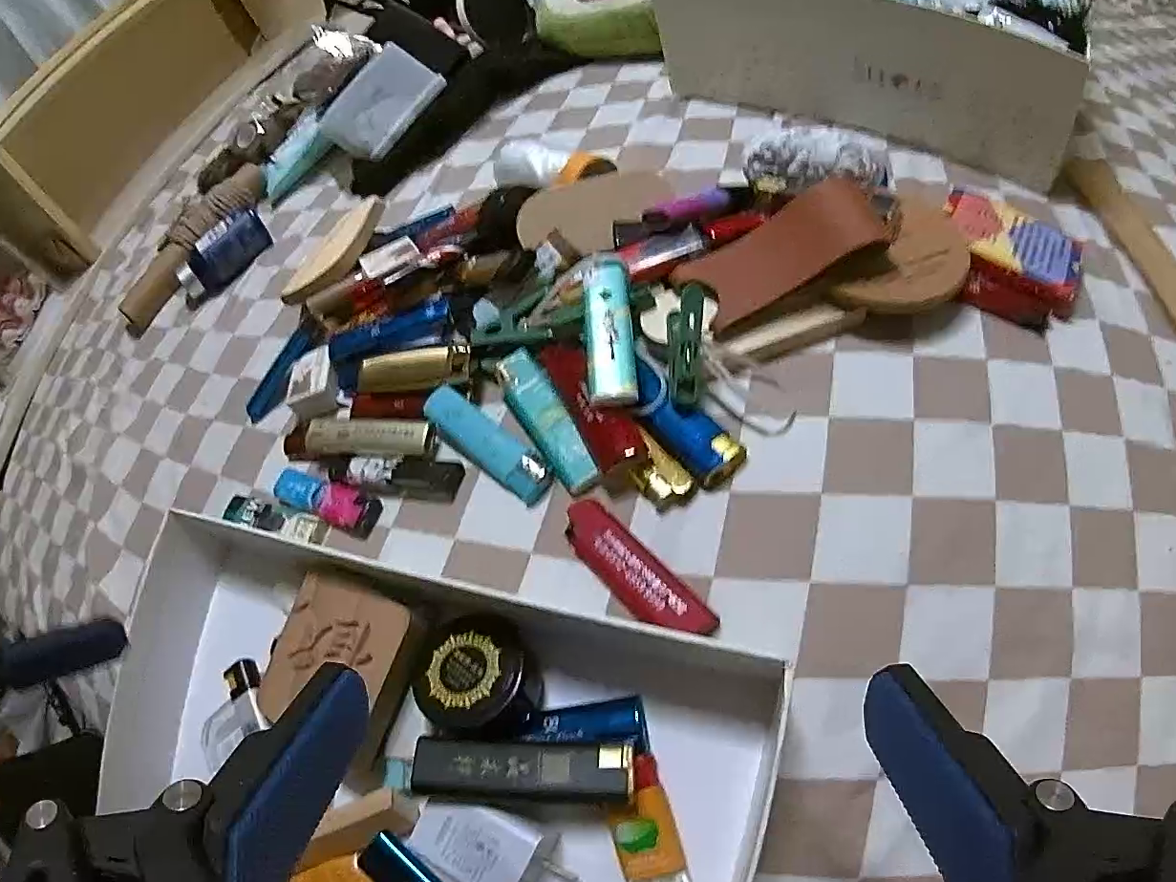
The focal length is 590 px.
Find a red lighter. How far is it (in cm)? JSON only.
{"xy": [636, 578], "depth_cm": 22.7}
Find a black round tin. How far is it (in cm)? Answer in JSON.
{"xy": [476, 677], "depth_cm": 20.2}
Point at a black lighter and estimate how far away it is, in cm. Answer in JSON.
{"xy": [517, 769], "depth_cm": 18.4}
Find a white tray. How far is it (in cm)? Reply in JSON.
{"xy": [165, 607], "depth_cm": 24.8}
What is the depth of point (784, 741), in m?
0.196
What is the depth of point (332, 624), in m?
0.220
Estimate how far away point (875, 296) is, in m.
0.243
